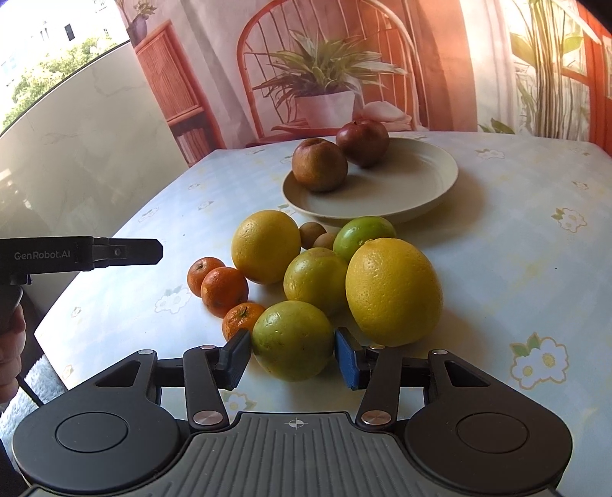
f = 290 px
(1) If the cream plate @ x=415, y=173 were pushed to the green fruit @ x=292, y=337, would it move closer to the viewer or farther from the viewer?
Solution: closer
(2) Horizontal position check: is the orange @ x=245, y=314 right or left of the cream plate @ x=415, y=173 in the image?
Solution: left
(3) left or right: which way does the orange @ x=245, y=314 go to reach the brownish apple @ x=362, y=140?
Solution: right
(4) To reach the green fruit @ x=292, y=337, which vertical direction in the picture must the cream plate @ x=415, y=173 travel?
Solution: down
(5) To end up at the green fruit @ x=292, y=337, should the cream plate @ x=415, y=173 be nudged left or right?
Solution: left
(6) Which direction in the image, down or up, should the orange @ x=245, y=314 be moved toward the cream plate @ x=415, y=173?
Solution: up
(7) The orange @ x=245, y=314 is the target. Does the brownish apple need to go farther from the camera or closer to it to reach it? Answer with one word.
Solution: closer
